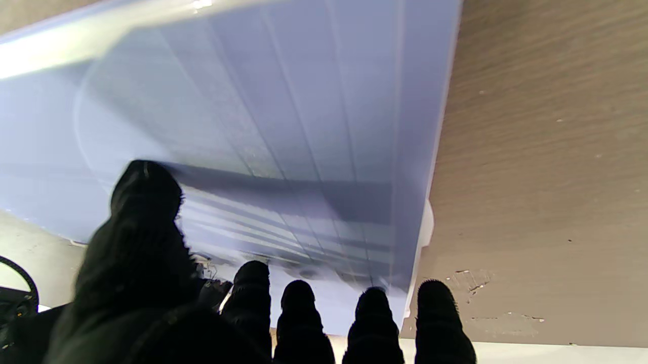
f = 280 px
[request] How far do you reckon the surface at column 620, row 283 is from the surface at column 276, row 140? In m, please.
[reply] ~0.256 metres
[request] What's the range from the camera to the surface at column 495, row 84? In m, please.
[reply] ~0.085 metres
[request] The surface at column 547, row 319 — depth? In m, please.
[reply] ~0.270 metres
